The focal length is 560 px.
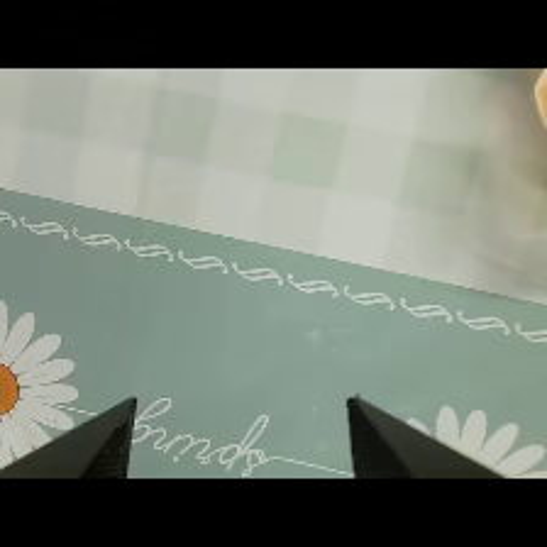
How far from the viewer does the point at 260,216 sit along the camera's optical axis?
347 millimetres

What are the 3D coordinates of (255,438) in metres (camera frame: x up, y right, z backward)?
(-0.087, 0.012, -0.365)

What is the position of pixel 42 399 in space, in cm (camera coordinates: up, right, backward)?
(-6.4, -13.2, -38.0)

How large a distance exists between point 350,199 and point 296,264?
51 mm

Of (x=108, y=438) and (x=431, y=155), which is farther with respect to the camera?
(x=431, y=155)

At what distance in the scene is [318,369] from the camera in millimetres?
355

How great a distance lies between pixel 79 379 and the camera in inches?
14.75

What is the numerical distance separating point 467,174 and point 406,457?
0.236 meters

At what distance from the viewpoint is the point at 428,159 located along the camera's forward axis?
13.03 inches

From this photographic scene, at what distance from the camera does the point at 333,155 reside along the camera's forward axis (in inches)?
13.25

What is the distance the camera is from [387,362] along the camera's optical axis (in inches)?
13.77

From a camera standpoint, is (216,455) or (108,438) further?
(216,455)

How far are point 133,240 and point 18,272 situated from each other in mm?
81

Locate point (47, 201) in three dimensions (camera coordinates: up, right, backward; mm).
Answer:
(67, -122, -360)

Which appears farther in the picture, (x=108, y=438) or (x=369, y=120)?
(x=369, y=120)

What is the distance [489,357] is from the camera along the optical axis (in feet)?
1.124

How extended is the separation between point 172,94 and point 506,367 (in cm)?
26.4

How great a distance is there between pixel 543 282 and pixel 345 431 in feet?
0.489

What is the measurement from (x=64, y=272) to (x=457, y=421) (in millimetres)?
268

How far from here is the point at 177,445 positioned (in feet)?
1.221

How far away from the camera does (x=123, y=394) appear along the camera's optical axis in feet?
1.221
